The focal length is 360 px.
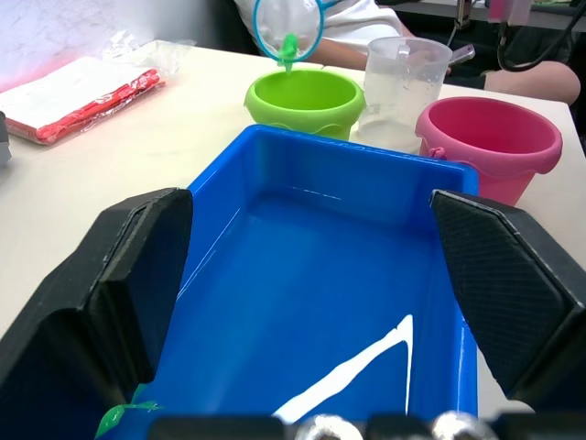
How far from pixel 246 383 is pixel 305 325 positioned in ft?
0.176

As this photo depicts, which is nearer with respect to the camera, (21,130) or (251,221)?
(251,221)

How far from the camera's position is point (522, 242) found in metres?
0.064

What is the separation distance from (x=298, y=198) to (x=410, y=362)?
17.5cm

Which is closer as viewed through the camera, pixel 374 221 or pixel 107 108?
pixel 374 221

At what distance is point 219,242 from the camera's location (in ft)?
0.982

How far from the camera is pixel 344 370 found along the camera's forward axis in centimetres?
21.7

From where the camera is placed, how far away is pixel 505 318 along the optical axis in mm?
66

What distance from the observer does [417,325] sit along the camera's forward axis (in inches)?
9.38

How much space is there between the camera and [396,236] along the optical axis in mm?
311

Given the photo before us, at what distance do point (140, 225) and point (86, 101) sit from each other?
532 millimetres

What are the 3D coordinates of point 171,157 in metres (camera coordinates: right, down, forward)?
(-0.144, -0.071, 0.431)

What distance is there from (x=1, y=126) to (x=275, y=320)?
0.386 metres

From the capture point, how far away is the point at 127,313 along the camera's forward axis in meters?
0.060

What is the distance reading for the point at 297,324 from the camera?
0.800ft

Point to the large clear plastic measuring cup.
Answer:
(403, 93)

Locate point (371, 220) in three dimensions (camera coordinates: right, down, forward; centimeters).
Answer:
(7.3, 0.4, 32.4)

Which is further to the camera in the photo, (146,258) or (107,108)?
(107,108)
